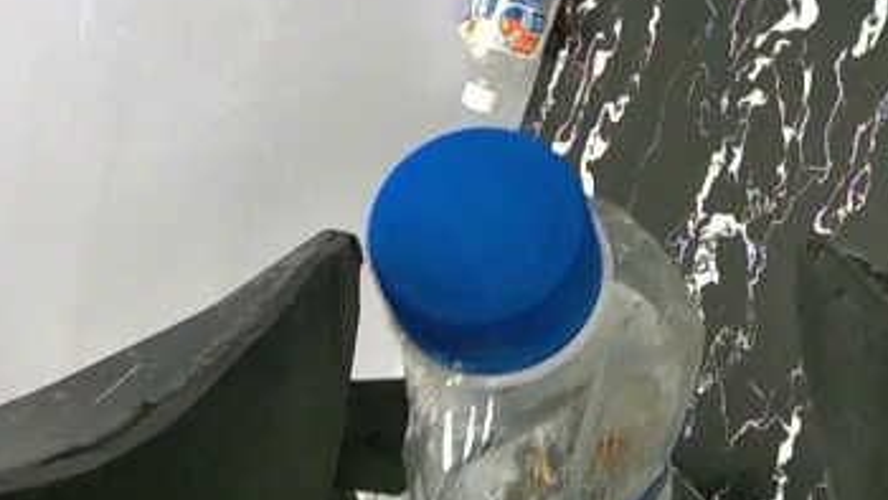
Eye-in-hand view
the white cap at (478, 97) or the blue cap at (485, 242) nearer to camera The blue cap.
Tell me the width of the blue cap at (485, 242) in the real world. 2.8 cm.
